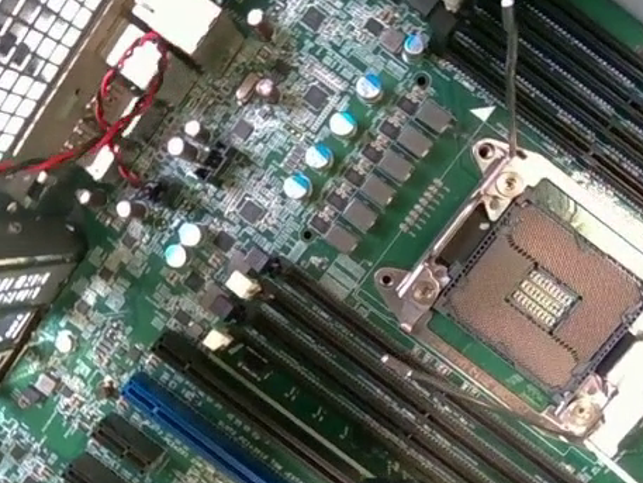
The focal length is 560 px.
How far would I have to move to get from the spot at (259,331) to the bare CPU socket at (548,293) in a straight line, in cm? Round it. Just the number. 10
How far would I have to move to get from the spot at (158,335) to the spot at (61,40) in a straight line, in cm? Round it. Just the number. 10
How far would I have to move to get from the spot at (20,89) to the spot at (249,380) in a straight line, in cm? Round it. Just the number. 11
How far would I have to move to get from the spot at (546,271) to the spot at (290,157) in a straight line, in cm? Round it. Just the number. 10
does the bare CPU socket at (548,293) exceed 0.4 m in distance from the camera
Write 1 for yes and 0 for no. 0
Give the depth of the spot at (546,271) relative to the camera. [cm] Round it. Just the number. 19
